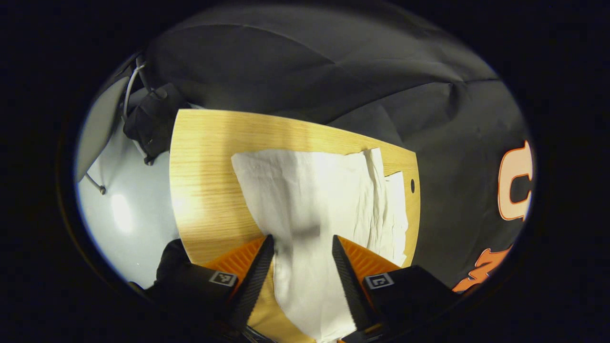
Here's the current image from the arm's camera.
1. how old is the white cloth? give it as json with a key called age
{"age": "can't tell from the photo"}
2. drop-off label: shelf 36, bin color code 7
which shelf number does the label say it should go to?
shelf 36
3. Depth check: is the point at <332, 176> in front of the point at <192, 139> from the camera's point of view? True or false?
False.
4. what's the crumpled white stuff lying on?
it's lying on the light wooden surface.
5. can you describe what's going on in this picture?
a gripper with two orange and black fingers is reaching over a light wooden surface with crumpled white material on it. black fabric with some orange lettering is spread along the top and right, and there's a pale grey floor on the left. the whole view is a rounded fisheye shot with dark edges.
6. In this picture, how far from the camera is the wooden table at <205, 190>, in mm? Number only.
124
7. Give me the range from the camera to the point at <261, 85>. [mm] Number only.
494
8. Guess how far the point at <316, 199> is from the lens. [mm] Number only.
197
